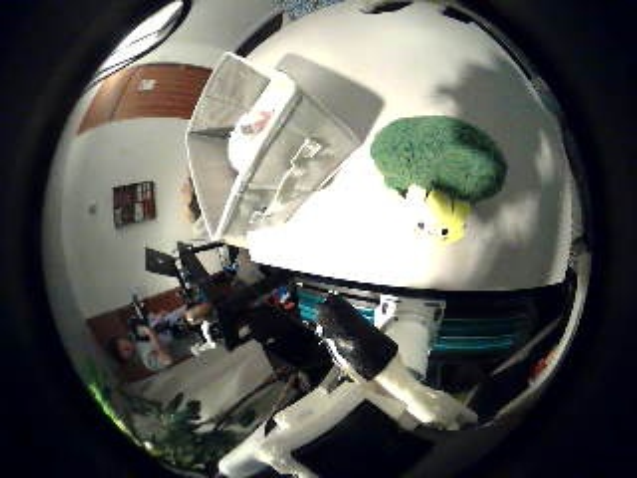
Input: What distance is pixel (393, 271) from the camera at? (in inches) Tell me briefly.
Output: The distance from the camera to pixel (393, 271) is 8.7 in.
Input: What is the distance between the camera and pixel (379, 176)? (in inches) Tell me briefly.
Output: From the lens, pixel (379, 176) is about 8.0 in away.
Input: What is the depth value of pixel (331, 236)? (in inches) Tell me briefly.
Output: From where the picture was taken, pixel (331, 236) is about 10.7 in away.
